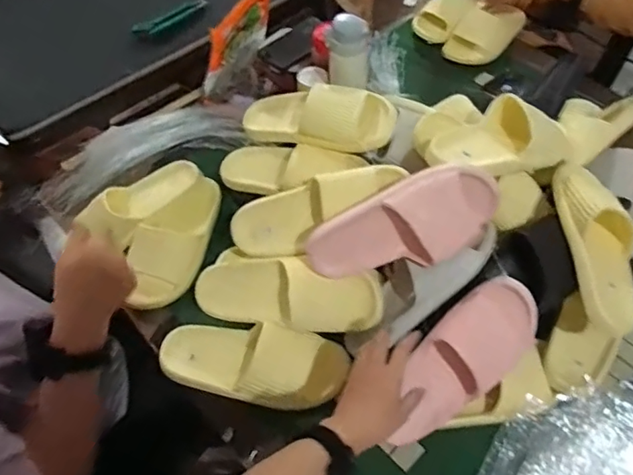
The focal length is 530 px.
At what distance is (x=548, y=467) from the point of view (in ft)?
2.042

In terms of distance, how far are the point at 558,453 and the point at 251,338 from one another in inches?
16.69

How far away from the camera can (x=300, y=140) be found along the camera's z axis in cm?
80.8

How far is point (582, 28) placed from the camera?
3.534ft

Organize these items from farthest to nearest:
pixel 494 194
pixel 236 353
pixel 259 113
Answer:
pixel 259 113, pixel 236 353, pixel 494 194

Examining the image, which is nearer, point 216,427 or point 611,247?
point 611,247

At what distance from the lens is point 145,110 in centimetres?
99.4

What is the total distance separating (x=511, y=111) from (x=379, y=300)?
1.051 ft

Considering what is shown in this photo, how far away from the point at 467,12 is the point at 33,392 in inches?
39.31

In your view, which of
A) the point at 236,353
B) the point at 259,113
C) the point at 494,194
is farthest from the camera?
the point at 259,113

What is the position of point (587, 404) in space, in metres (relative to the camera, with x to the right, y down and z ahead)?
(0.345, 0.213, 0.649)

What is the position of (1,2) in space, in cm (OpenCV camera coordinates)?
(-61.5, -46.0, 108.5)

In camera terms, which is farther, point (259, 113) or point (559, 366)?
point (259, 113)

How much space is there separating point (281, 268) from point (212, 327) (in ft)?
0.456

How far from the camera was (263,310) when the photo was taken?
759 millimetres

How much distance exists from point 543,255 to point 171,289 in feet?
1.766

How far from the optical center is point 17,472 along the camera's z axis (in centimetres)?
52.9

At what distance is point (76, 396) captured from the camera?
2.119ft

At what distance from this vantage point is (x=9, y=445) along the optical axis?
1.737 ft

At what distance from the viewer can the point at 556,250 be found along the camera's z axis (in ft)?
2.225

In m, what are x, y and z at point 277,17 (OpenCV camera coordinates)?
(-0.082, -0.466, 1.128)

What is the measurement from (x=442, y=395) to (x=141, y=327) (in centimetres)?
44.3
